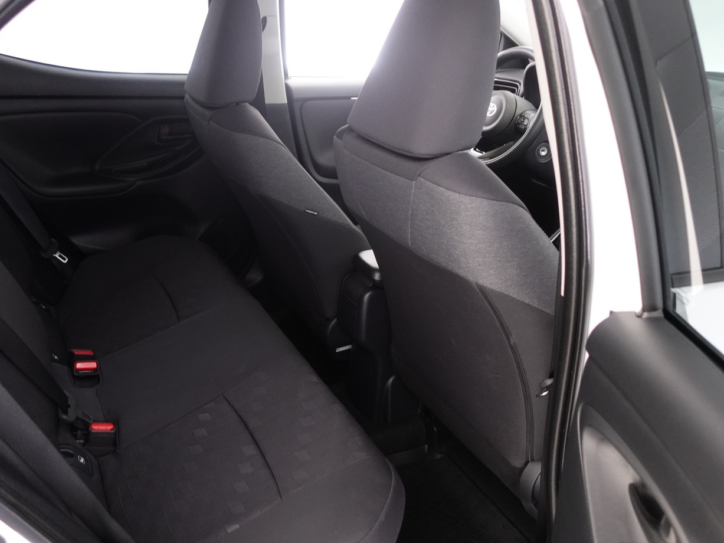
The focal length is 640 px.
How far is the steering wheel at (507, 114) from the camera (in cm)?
191.4
